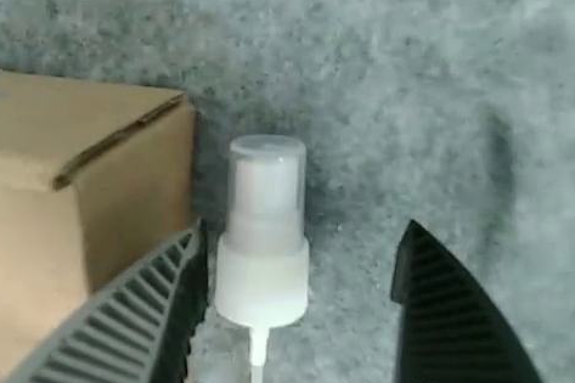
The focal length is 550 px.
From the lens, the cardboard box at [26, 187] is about 10.4 cm away.
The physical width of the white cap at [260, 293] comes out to 1.8 cm.
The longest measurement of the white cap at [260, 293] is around 4.7 cm.
